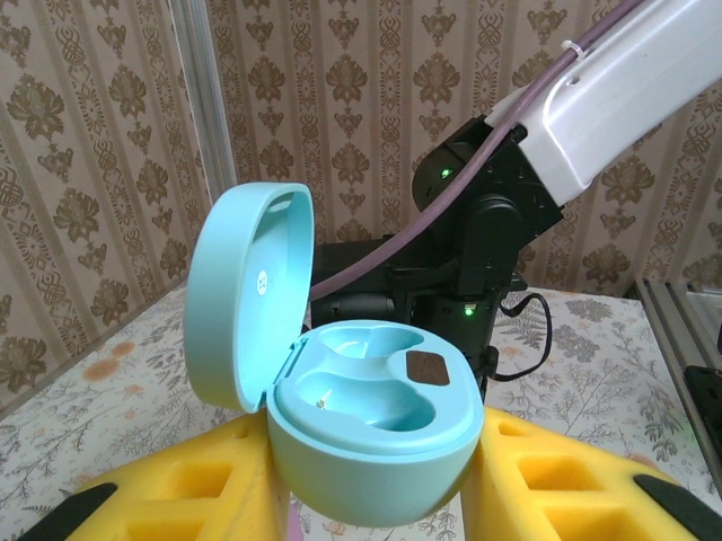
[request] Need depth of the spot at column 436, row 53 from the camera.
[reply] About 62.5 cm
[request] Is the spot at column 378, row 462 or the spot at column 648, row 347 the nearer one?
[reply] The spot at column 378, row 462
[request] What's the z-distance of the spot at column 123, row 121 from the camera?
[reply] About 62.7 cm
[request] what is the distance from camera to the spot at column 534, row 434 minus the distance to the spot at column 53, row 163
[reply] About -46.2 cm
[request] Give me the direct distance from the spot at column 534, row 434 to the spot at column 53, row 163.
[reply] About 64.2 cm
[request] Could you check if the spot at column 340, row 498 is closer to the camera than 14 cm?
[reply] Yes
